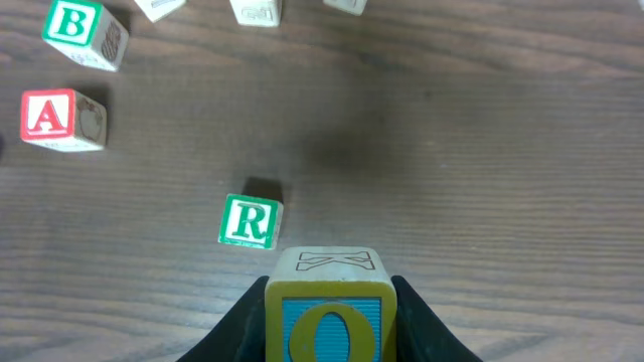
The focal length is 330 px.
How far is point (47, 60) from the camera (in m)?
0.224
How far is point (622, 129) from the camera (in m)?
0.231
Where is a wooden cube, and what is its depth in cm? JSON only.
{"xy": [63, 119], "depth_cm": 18.9}
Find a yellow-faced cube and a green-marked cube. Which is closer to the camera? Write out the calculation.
Yellow-faced cube: at (329, 297), depth ≈ 7.4 cm
Green-marked cube: at (252, 219), depth ≈ 18.5 cm
Compare the depths: 7.4 < 18.5
Answer: yellow-faced cube
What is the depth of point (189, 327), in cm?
20.5
